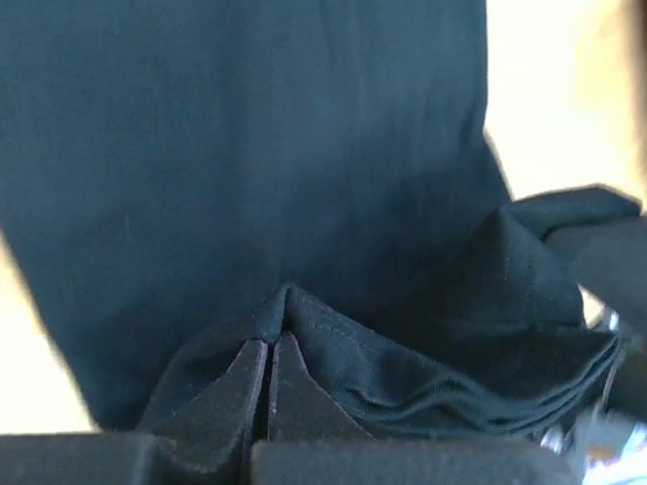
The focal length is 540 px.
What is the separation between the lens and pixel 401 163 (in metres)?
0.246

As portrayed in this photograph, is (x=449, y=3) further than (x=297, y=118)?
Yes

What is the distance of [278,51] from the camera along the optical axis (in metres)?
0.201

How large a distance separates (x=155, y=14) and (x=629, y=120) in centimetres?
31.8

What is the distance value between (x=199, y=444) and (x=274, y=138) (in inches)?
5.83

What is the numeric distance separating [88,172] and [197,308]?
61mm

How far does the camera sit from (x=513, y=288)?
21.0 centimetres

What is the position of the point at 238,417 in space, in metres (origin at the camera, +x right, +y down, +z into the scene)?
(-0.014, 0.028, 0.085)

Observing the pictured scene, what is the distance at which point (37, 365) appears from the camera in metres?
0.178

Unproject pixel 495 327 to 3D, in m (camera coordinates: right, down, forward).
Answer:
(0.068, 0.034, 0.215)

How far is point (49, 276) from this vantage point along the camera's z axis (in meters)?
0.172

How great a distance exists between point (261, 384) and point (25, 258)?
109mm

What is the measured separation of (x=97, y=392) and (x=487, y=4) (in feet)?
0.814

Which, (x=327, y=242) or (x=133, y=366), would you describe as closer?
(x=133, y=366)

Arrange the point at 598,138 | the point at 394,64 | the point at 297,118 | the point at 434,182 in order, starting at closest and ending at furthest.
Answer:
the point at 297,118, the point at 394,64, the point at 434,182, the point at 598,138

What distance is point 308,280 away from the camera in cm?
22.5

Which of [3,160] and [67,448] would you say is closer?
[67,448]

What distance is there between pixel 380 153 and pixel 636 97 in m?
0.226

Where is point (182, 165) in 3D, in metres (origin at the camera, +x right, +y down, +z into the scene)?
(-0.049, -0.026, 0.186)

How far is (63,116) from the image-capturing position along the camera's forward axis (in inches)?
6.52

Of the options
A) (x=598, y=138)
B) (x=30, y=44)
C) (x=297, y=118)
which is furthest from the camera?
(x=598, y=138)

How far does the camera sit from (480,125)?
0.278m

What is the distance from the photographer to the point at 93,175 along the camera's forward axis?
172 mm
